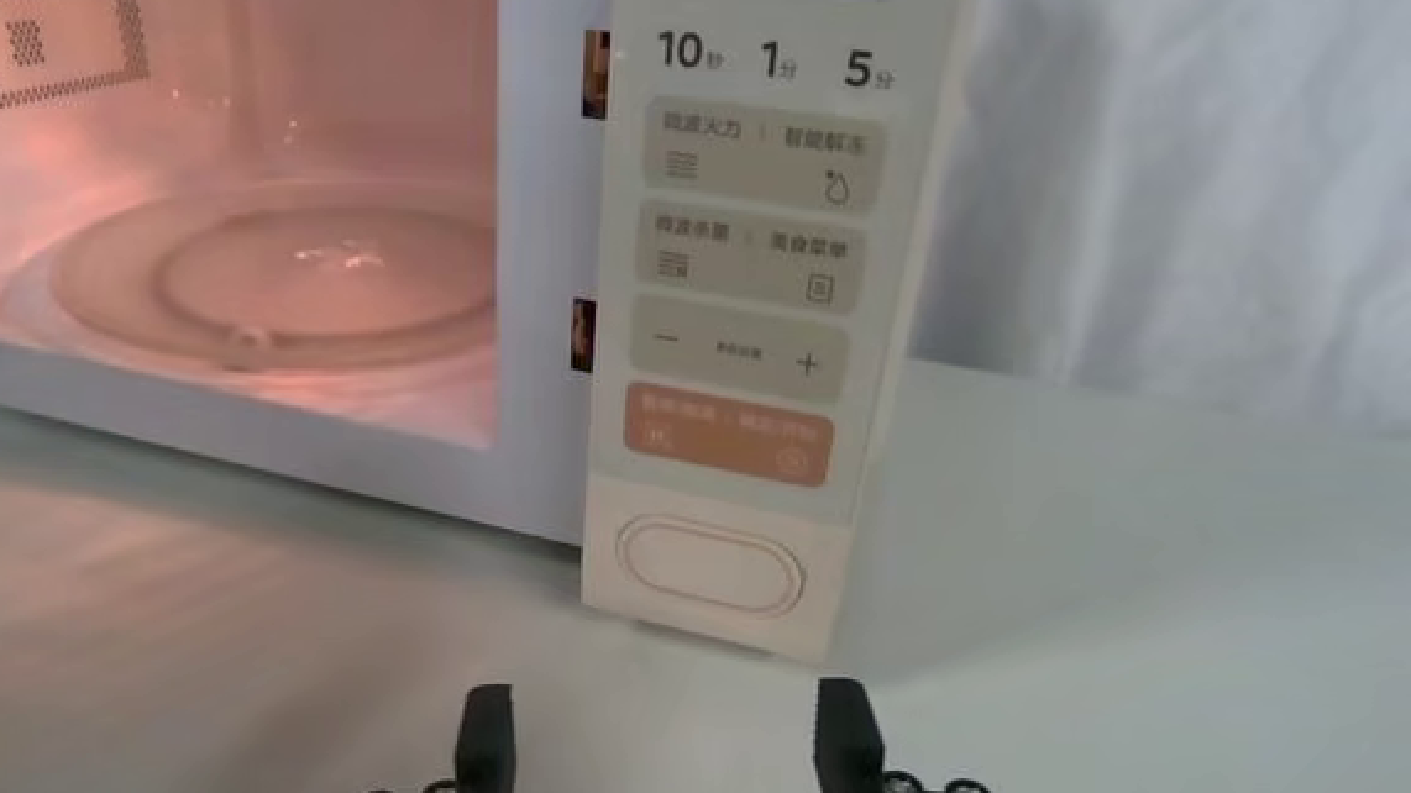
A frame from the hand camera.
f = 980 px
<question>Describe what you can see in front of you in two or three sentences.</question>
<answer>A white microwave stands open, with a round turntable inside its warmly lit interior. To the right of the opening is a panel with Chinese labels, time settings, beige and orange buttons, and an oval button at the bottom. Pale fabric hangs in the background, and two dark gripper fingertips show at the bottom edge.</answer>
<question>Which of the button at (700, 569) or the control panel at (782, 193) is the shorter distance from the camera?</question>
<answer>The control panel</answer>
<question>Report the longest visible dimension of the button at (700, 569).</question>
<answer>0.058 meters</answer>
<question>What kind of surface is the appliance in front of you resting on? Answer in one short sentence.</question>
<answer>It is resting on a smooth, pale, plain surface.</answer>
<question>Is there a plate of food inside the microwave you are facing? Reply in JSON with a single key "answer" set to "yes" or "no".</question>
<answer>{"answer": "no"}</answer>
